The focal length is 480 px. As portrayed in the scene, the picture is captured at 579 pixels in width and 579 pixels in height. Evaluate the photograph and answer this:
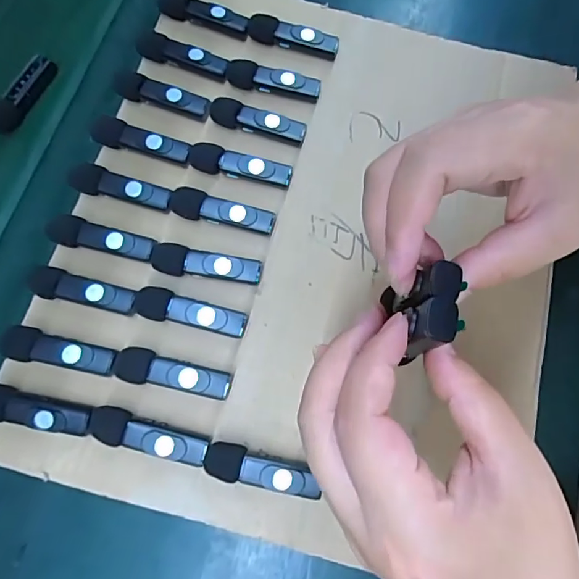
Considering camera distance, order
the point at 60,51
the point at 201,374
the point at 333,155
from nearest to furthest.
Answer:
the point at 201,374
the point at 333,155
the point at 60,51

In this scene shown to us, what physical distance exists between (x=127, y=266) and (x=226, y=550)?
17.5 cm

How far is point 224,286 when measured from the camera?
0.30 meters

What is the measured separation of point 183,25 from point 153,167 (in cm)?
11.5

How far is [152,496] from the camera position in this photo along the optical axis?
290 millimetres

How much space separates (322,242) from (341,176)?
0.154 feet

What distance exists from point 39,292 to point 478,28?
37.1cm

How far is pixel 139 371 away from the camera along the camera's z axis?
0.947 feet

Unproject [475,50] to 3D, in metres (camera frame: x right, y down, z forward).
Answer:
(0.139, -0.179, 0.326)

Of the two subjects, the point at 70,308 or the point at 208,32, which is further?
the point at 208,32

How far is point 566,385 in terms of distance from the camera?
0.32 m

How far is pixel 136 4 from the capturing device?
1.224 feet

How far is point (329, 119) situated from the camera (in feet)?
1.06

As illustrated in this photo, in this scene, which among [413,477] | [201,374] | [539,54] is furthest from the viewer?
[539,54]

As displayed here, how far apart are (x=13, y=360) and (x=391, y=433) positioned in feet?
0.76

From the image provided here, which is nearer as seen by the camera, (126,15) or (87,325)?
(87,325)

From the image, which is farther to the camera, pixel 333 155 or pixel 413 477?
pixel 333 155

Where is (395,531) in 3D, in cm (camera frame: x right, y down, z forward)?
(3.2, 7.1, 15.2)

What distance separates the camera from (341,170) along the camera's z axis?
313 mm

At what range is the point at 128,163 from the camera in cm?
32.3

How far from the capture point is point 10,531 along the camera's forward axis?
31.2 cm

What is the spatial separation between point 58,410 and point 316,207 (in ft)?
0.61

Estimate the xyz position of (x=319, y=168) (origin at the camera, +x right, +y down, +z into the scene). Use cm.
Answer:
(2.1, -8.2, 31.4)
